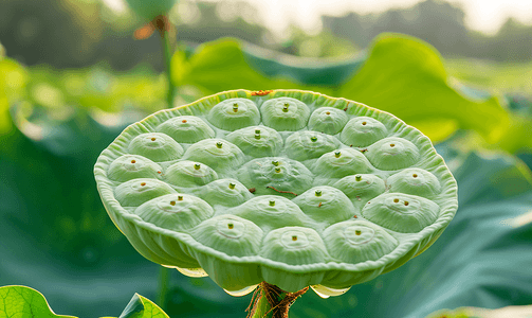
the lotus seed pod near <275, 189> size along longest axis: 11.0 cm.
